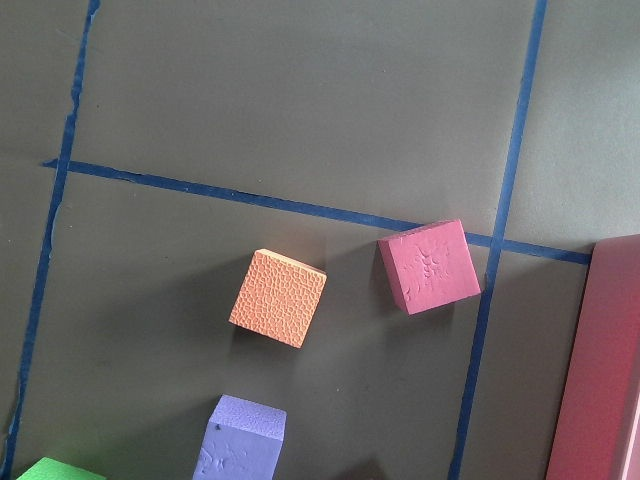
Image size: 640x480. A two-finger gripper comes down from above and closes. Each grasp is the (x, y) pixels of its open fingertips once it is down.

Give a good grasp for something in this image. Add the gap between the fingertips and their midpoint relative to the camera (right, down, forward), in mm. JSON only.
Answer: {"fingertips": [[235, 276], [326, 311]], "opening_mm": 82, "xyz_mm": [-34, 47, 388]}

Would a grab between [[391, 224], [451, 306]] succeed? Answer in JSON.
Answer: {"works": true}

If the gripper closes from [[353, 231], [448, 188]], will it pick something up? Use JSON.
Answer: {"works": false, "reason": "misses"}

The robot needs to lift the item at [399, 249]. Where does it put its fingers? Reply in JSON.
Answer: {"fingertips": [[378, 278], [471, 251]]}

